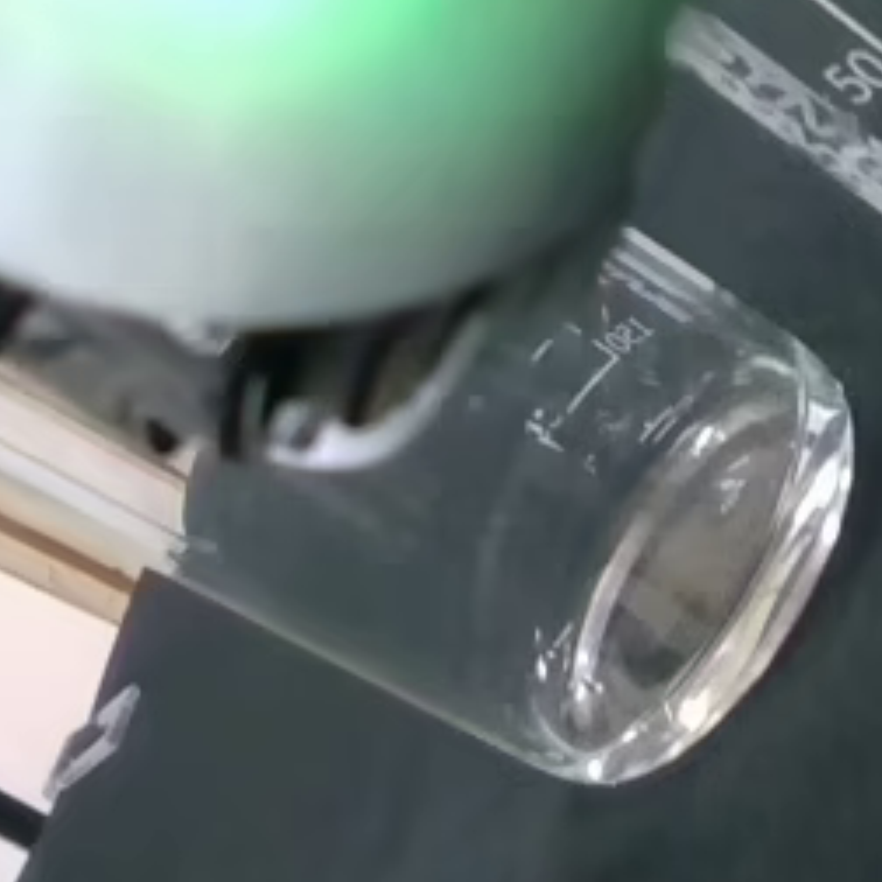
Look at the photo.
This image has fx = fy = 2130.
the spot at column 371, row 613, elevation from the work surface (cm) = 3.7
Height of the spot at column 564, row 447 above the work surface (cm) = 1.9
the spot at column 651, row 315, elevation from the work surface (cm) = 2.1
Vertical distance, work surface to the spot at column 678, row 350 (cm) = 1.6
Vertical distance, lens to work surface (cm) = 10.7
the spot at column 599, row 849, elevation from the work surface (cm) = 0.0
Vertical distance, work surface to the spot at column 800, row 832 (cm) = 0.0
